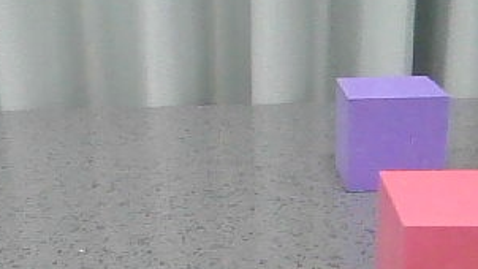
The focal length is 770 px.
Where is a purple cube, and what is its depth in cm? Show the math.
Pixel: (393, 116)
Opposite edges: (336, 133), (447, 133)
Apparent span = 447 - 336 = 111 px
Real span ≈ 6.8 cm
Distance = focal length * real span / apparent span = 770 * 6.8 / 111 = 47.2 cm
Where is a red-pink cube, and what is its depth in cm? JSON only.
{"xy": [474, 242], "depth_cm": 27.7}
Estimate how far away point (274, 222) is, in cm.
43.9
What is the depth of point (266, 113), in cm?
67.5
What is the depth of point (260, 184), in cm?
50.3
